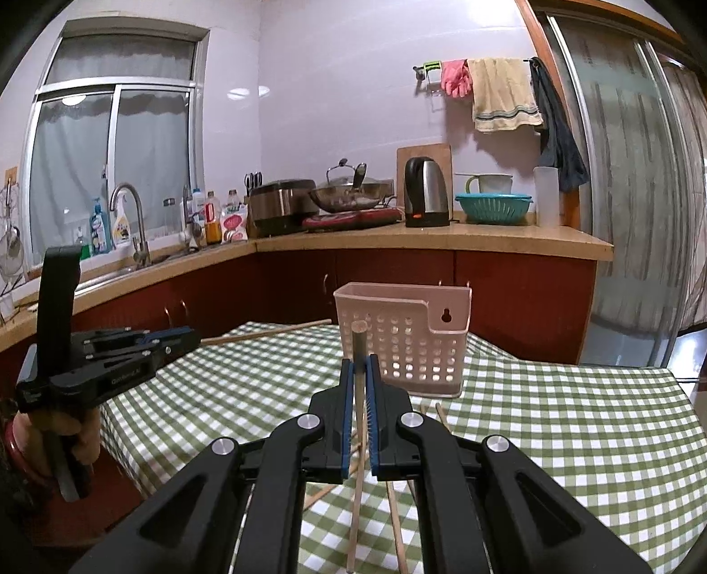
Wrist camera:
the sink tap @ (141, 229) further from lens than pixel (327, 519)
yes
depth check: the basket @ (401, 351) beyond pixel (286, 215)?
no
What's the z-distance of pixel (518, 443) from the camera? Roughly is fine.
24 centimetres
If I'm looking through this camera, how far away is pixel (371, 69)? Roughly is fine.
109 centimetres
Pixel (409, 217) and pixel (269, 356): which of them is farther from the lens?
pixel (409, 217)
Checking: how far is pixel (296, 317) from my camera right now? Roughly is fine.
99 centimetres
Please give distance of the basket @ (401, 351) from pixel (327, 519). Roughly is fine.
23 centimetres
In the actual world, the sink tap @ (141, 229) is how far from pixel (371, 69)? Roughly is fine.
133 centimetres
